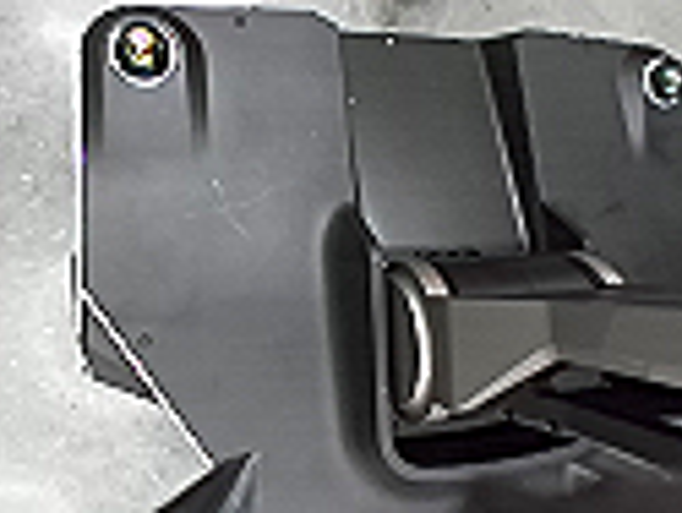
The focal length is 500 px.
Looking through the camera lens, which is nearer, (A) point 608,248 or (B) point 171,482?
(A) point 608,248

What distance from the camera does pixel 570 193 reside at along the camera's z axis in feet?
1.698

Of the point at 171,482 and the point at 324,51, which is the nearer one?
the point at 324,51

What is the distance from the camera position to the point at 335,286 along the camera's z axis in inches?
16.39

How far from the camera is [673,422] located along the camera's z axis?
0.866ft

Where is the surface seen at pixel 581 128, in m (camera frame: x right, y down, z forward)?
(0.256, -0.137, 0.535)

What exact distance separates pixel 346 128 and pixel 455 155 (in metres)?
0.139

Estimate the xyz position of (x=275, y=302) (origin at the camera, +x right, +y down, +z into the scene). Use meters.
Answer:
(-0.054, 0.038, 0.405)

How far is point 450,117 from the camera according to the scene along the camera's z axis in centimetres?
53.9

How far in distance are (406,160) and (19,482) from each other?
2.121ft

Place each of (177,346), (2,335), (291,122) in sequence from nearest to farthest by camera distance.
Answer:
(177,346), (291,122), (2,335)

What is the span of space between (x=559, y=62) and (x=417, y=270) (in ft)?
1.081

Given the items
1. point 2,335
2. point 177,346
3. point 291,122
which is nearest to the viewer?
point 177,346

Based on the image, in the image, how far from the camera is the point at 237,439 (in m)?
0.380

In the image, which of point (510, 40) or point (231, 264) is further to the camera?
point (510, 40)

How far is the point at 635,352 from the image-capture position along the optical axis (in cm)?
23.8

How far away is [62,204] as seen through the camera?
0.660m

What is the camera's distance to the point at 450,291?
0.361 metres

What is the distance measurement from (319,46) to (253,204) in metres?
0.166

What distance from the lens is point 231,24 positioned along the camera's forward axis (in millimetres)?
438

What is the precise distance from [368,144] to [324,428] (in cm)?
27.3

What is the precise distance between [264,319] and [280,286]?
30 mm

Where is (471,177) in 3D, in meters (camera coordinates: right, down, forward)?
(0.138, -0.084, 0.527)
